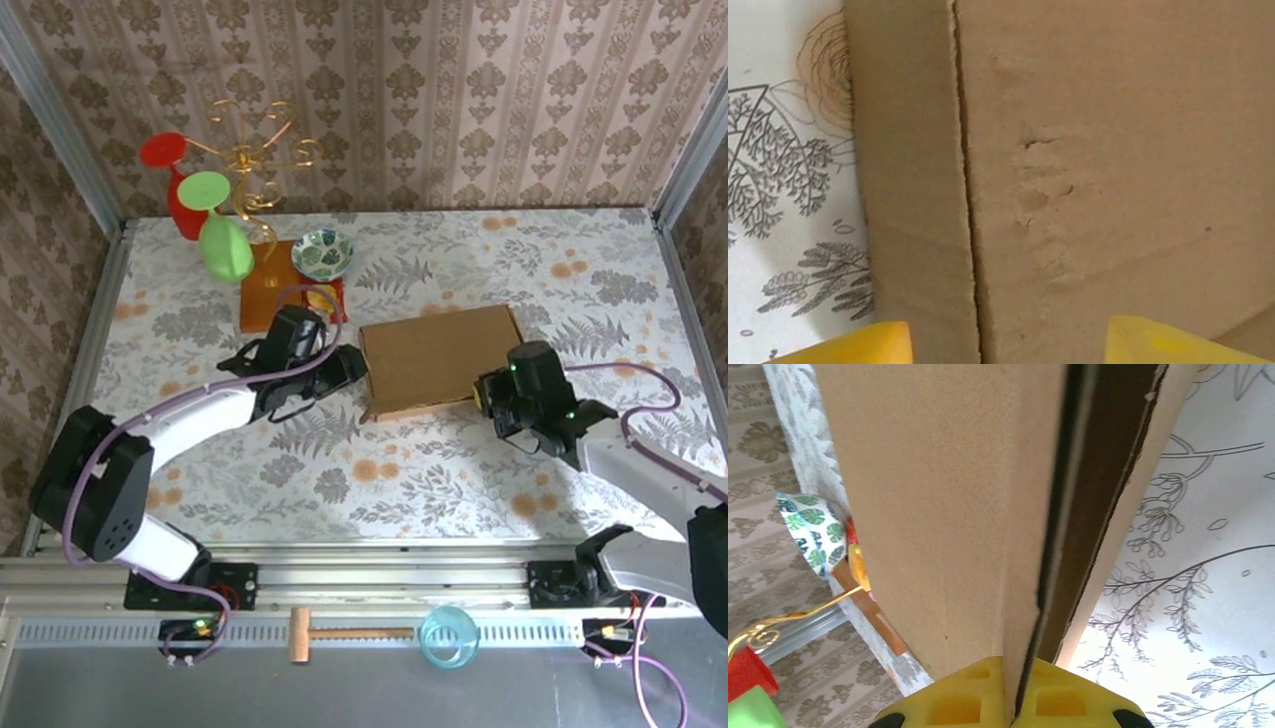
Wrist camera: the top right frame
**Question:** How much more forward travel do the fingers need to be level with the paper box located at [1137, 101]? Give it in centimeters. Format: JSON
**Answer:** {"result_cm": 9.0}

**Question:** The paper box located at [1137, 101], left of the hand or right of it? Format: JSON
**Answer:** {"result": "right"}

